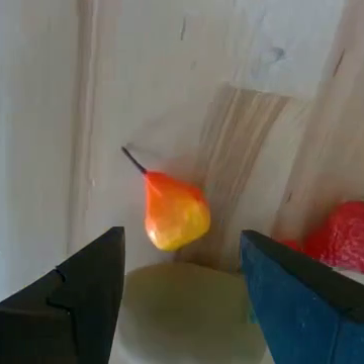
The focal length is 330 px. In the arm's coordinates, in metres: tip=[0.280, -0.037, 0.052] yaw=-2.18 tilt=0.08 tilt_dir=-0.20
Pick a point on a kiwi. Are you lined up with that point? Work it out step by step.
Kiwi: at (181, 304)
Where the gripper would land: (181, 221)
Error right in the image ≈ 0.001 m
Error up in the image ≈ -0.032 m
Image right, in the arm's axes = (cos(yaw), sin(yaw)) = (cos(-2.18), sin(-2.18)) = (-0.572, -0.820)
Image up, in the arm's axes = (-sin(yaw), cos(yaw)) = (0.820, -0.572)
Move = error right * image right + error up * image up = 0.001 * (-0.572, -0.820) + (-0.032) * (0.820, -0.572) = (-0.027, 0.017) m
Goal = tip + move = (0.280, -0.037) + (-0.027, 0.017) = (0.253, -0.020) m
Length of the move = sqrt((-0.027)^2 + 0.017^2) = 0.032 m
Lined up (within 0.02 m)? 0.032 >= 0.02, so no
